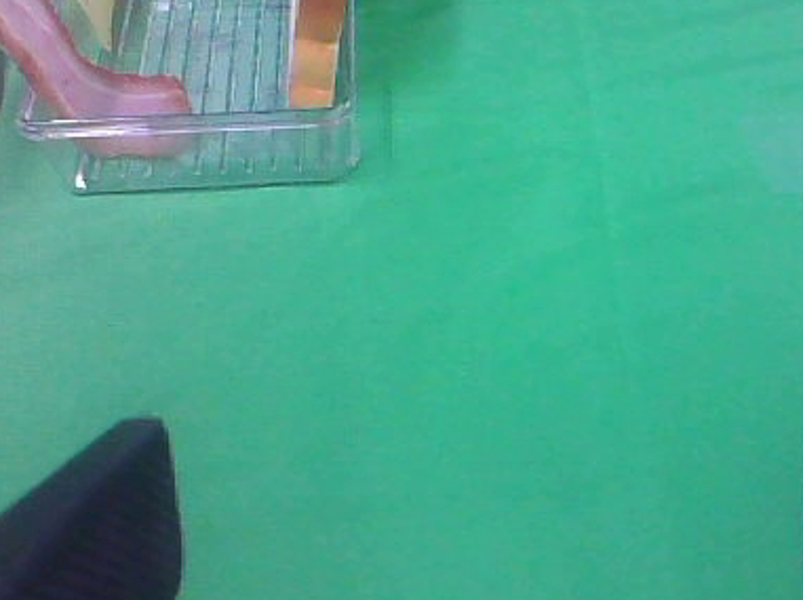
Measured from the fingertips, the bacon at x=79, y=89 is 14.8 inches away.
